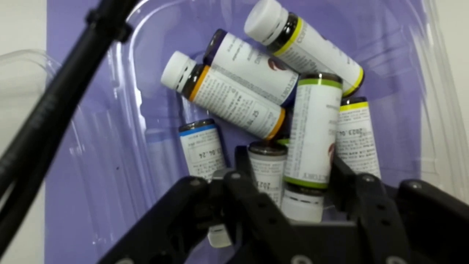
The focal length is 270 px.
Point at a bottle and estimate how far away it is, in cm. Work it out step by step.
Position in the image: (276, 28)
Opposite edges: (291, 67), (317, 32)
Size in pixels = sqrt((317 - 291)^2 + (67 - 32)^2) = 44 px
Real size: about 2.3 cm
Depth = focal length * real size / size in pixels = 270 * 2.3 / 44 = 14.1 cm
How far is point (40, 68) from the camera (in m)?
0.185
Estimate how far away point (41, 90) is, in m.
0.185
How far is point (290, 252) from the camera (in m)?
0.072
